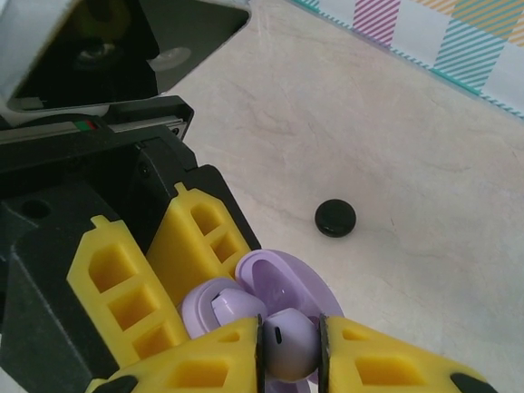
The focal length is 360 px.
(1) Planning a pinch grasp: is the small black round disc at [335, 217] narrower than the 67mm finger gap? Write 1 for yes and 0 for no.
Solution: 1
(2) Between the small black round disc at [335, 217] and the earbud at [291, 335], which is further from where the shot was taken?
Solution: small black round disc
